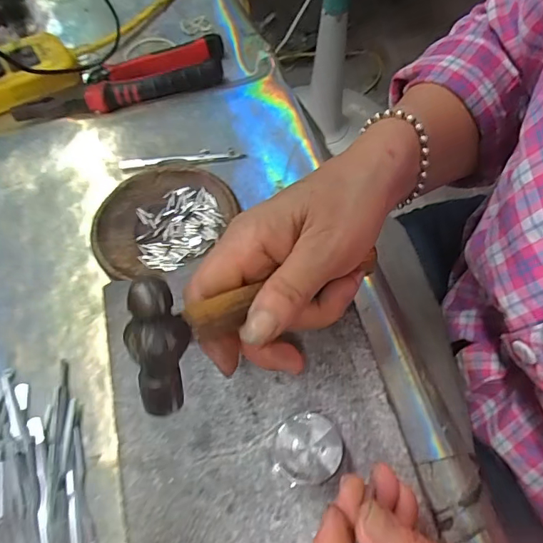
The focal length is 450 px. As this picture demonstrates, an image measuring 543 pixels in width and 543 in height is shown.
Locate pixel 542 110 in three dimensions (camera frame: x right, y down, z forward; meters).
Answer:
(0.140, -0.083, 0.233)

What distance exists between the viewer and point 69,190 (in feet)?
1.277

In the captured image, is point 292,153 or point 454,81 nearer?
point 454,81

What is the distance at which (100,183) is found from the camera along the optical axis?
15.42 inches

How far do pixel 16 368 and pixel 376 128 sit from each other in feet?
0.952

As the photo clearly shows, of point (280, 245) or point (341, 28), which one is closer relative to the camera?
point (280, 245)

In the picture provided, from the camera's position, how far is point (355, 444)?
0.241m

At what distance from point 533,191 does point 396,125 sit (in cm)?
8.1

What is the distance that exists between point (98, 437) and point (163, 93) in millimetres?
324

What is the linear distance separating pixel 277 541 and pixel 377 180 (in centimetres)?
18.8

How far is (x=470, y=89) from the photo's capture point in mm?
289

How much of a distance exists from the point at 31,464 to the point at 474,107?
36.0cm

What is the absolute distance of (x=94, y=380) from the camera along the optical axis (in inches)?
12.32

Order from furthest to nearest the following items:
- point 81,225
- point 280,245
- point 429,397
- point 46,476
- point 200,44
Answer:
point 200,44, point 81,225, point 429,397, point 46,476, point 280,245

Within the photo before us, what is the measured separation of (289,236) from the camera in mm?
218

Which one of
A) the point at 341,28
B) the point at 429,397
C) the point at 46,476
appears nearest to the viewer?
the point at 46,476

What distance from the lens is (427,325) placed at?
375 millimetres

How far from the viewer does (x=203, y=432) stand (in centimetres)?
24.4

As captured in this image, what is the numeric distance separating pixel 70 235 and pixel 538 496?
1.340ft

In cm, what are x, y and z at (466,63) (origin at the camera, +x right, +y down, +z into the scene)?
(12.8, -13.6, 29.7)

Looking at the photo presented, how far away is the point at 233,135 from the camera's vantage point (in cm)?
41.5

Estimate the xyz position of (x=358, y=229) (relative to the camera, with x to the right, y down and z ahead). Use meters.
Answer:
(0.042, -0.020, 0.215)

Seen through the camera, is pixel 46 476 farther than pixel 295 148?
No
